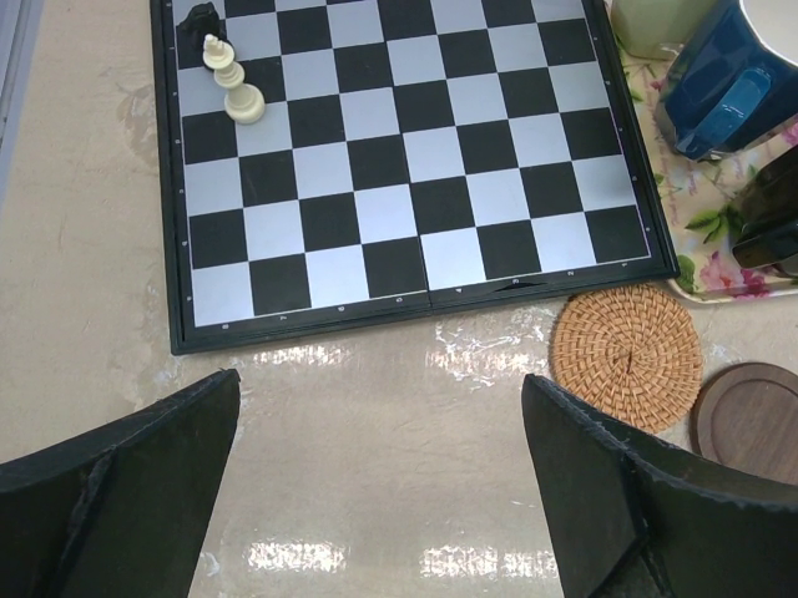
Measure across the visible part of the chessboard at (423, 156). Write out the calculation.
Actual size ~ 31.4 cm
Edges: (160, 177), (640, 140)
Apparent size = sqrt((640 - 160)**2 + (177 - 140)**2) = 481 px
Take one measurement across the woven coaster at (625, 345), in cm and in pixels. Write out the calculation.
Actual size ~ 9.7 cm
Edges: (560, 315), (699, 385)
Apparent size = sqrt((699 - 560)**2 + (385 - 315)**2) = 156 px
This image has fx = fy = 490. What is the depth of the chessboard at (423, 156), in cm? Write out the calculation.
Depth = focal length * actual size / apparent size = 490 * 31.4 / 481 = 32.0 cm
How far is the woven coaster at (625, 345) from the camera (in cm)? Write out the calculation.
Depth = focal length * actual size / apparent size = 490 * 9.7 / 156 = 30.5 cm
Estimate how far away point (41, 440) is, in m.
0.298
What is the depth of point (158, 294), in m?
0.316
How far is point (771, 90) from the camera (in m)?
0.240
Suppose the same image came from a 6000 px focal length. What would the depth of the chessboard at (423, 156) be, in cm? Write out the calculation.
Depth = focal length * actual size / apparent size = 6000 * 31.4 / 481 = 391.7 cm
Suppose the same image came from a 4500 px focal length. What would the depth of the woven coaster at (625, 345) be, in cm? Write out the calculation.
Depth = focal length * actual size / apparent size = 4500 * 9.7 / 156 = 279.8 cm
